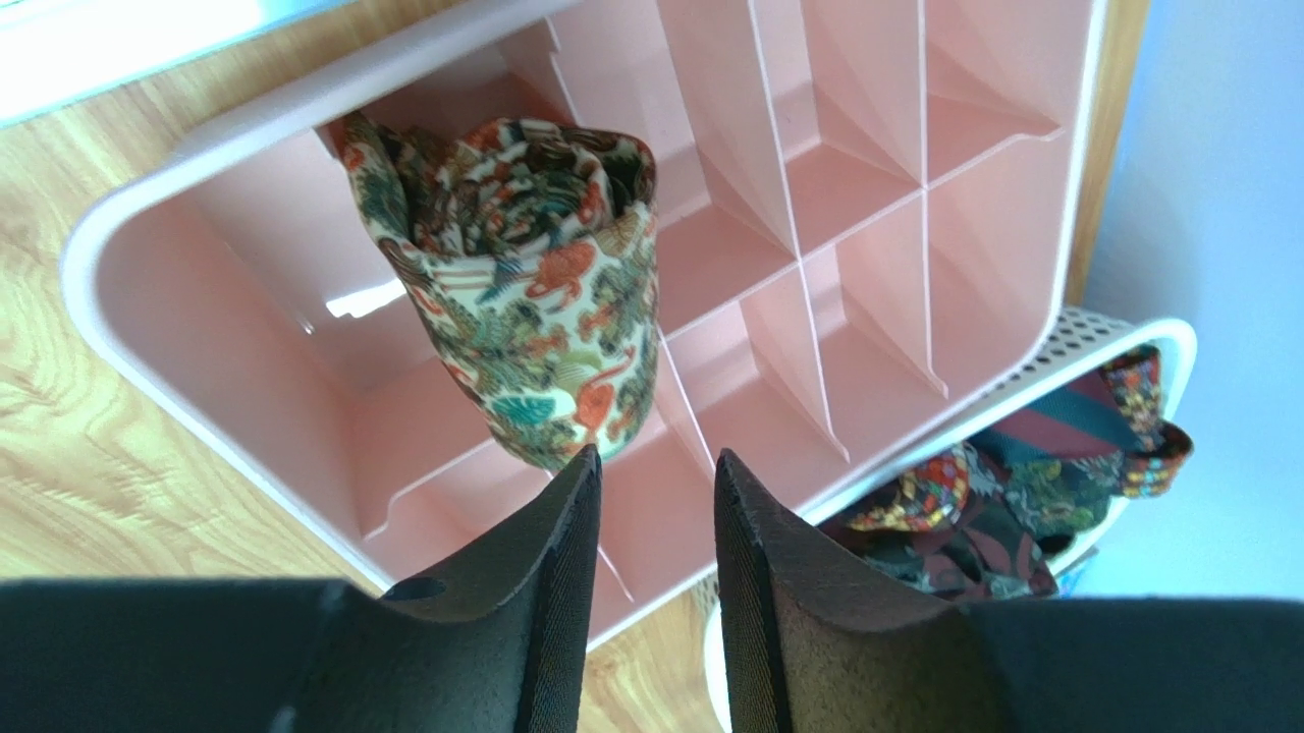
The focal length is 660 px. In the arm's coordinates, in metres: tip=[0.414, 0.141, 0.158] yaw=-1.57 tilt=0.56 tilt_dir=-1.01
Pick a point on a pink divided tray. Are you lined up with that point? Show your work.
Pink divided tray: at (862, 128)
Spot straight below the gripper: (592, 372)
Offset right in the image ≈ 0.154 m
Offset up in the image ≈ 0.031 m
Image right, in the arm's axes = (cos(yaw), sin(yaw)) = (cos(-1.57), sin(-1.57)) = (0.001, -1.000)
Image up, in the arm's axes = (-sin(yaw), cos(yaw)) = (1.000, 0.001)
Move = offset right * image right + offset up * image up = 0.154 * (0.001, -1.000) + 0.031 * (1.000, 0.001) = (0.031, -0.154) m
Target = tip + move = (0.414, 0.141) + (0.031, -0.154) = (0.445, -0.013) m
Distance to move = sqrt(0.031^2 + (-0.154)^2) = 0.157 m
Lined up (within 0.02 m)? 0.157 >= 0.02, so no
